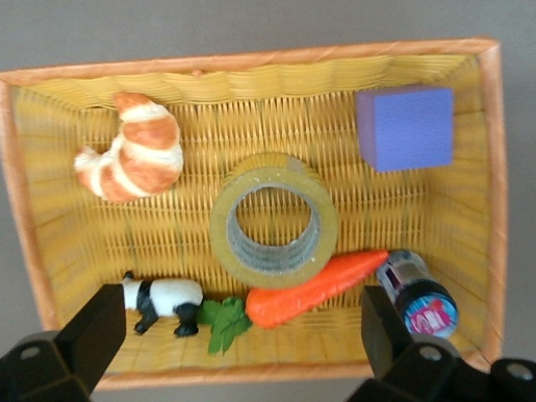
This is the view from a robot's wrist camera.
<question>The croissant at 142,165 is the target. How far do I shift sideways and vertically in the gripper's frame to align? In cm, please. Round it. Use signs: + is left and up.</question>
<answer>9, 4</answer>
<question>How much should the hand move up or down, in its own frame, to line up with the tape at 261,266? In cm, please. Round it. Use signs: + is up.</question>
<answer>-5</answer>
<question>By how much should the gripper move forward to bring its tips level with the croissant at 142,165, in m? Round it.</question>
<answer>0.17</answer>
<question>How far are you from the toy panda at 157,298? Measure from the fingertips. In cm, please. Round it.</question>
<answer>24</answer>
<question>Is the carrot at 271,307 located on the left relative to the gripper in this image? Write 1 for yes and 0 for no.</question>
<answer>0</answer>
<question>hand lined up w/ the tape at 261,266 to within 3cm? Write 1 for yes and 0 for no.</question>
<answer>0</answer>
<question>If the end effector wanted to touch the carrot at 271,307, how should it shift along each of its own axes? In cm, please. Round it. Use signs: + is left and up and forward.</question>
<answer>-1, -10, 20</answer>
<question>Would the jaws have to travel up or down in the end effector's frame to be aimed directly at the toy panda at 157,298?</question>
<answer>down</answer>
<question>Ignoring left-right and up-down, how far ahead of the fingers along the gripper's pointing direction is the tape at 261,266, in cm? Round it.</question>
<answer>19</answer>
